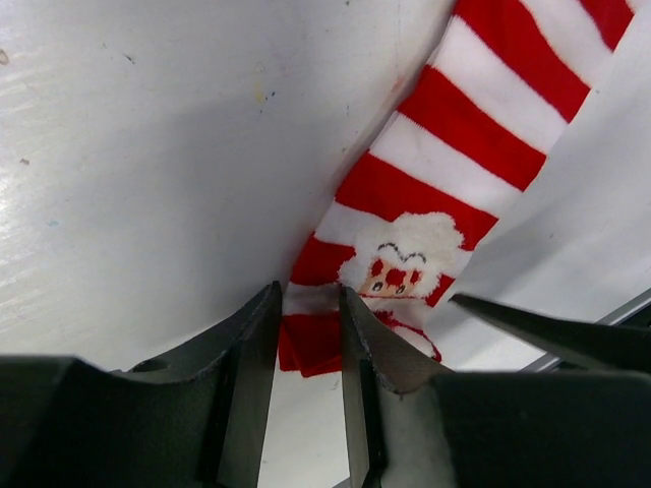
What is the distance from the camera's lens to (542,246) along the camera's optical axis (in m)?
0.22

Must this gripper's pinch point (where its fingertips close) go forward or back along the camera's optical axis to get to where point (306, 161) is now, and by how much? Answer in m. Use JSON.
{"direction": "back", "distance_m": 0.022}

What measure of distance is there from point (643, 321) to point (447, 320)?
10.70 inches

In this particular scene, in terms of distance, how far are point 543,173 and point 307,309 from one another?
13.1 centimetres

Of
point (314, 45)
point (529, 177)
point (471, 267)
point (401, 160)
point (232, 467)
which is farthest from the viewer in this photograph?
point (471, 267)

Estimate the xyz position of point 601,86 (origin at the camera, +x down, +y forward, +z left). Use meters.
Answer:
(-0.071, 0.174, -0.123)

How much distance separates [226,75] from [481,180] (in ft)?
0.35

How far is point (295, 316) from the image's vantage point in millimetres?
150

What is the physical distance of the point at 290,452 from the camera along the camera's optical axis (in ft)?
0.72

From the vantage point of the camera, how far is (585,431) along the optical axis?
1.22 inches

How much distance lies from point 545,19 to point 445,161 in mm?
58

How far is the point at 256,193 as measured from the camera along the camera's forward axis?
0.13 metres

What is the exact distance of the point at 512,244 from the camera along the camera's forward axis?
208mm

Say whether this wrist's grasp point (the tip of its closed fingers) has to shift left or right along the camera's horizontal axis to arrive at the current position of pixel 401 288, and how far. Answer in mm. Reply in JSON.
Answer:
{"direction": "right", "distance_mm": 39}

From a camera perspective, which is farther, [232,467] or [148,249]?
[148,249]

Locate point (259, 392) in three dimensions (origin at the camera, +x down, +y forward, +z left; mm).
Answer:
(39, 106, 17)

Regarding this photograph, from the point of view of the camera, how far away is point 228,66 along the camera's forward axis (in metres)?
0.10

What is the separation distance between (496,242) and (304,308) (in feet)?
0.36

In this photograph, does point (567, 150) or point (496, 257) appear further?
point (496, 257)

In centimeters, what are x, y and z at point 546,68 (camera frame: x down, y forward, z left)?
(-6.6, 14.7, -8.3)

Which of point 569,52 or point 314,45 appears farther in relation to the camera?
point 569,52

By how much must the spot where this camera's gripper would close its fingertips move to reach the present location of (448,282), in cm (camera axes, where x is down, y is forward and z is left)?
(-0.1, 3.6, -6.4)

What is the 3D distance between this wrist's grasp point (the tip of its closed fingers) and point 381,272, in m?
0.03

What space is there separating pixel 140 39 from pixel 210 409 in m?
0.08

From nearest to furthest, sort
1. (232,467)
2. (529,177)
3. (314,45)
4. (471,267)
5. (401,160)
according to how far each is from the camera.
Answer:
(232,467), (314,45), (401,160), (529,177), (471,267)

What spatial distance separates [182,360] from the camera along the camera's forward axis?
0.08 m

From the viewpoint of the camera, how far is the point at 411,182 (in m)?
0.14
